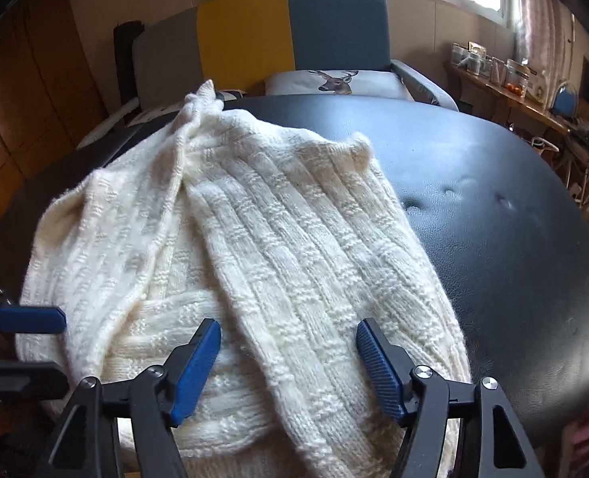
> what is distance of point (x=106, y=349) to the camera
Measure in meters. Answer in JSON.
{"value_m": 0.104}
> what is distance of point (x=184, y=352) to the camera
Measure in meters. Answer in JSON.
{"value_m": 0.083}
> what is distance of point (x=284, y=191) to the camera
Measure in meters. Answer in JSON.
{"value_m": 0.176}
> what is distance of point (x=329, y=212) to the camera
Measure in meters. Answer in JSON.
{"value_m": 0.161}
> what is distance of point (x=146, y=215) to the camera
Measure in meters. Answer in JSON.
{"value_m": 0.183}
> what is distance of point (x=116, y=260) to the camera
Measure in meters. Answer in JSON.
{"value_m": 0.153}
